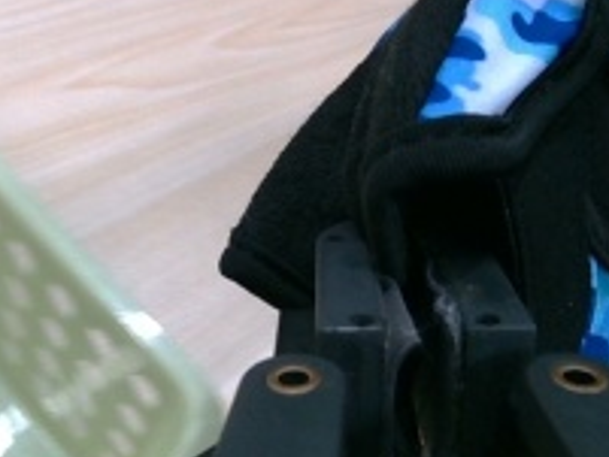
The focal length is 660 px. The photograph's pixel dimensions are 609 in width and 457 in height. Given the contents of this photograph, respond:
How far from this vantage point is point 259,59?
14.21 inches

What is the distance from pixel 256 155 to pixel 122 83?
0.230ft

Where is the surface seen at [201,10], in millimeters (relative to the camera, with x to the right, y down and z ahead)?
(-57, -121, 368)

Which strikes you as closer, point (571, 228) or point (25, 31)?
point (571, 228)

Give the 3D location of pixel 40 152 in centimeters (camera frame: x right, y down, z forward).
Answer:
(-10.6, -3.0, 27.1)

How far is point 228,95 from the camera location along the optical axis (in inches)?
13.13

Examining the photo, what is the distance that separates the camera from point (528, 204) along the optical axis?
85mm

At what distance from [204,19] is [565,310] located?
1.031 feet

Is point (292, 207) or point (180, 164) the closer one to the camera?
point (292, 207)

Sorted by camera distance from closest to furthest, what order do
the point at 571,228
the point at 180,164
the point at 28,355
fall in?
1. the point at 571,228
2. the point at 28,355
3. the point at 180,164

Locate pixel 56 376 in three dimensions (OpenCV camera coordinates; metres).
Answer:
(-0.067, 0.040, 0.182)

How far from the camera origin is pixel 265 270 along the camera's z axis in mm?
99

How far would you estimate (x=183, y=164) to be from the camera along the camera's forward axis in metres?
0.294

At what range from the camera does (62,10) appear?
0.327m

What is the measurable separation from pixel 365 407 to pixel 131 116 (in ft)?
0.830

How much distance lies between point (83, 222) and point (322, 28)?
21.1 centimetres

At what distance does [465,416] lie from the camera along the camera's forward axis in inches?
2.69

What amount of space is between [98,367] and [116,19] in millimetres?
228

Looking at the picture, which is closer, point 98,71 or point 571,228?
point 571,228

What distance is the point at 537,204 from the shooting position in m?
0.086

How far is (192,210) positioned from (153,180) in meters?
0.021

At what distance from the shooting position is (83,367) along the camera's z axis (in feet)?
0.551

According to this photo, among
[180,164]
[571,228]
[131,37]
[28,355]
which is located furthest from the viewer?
[131,37]
